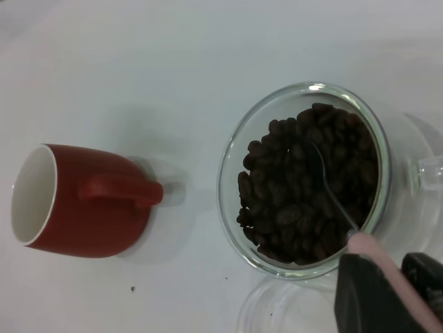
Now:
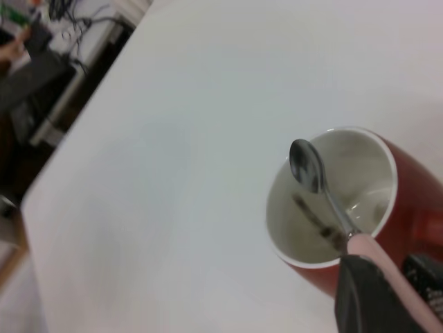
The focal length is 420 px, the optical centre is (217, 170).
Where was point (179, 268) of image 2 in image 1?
[20, 291]
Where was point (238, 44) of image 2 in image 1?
[23, 99]
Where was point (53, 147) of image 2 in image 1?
out of view
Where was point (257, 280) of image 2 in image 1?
[64, 272]
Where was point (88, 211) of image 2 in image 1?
out of view
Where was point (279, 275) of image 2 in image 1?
[76, 261]
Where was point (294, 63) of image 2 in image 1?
[58, 103]
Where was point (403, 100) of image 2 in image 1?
[115, 109]
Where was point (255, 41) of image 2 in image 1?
[33, 93]
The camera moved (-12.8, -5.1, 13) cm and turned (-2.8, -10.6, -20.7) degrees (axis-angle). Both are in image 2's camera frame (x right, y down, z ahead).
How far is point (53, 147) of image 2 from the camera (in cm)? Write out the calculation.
Match in image 1: out of view, so can't triangulate
Depth by eye ≈ 121.9 cm
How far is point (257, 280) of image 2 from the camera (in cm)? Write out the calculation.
Match in image 1: (64, 272)
Lens distortion: small
Corrected for the turn = (64, 272) rotated by (2.8, 10.6, 20.7) degrees = (126, 203)
Shift in x = 126 - 257 = -131 px
Pixels from centre = 126 - 217 = -91 px
Depth = (focal length × move right - pixels from centre × move ahead) / shift = (420 × (-12.8) - (-91) × 13) / (-131) = (-5376 - (-1183)) / (-131) = -4193 / (-131) = 32.0 cm
